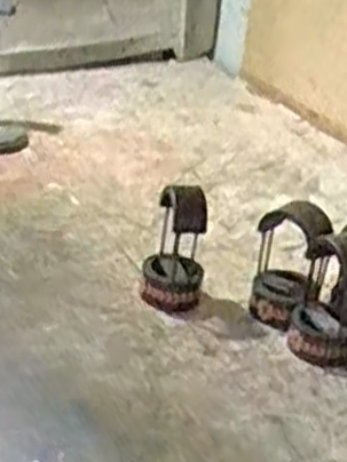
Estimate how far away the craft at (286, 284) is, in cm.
87.8
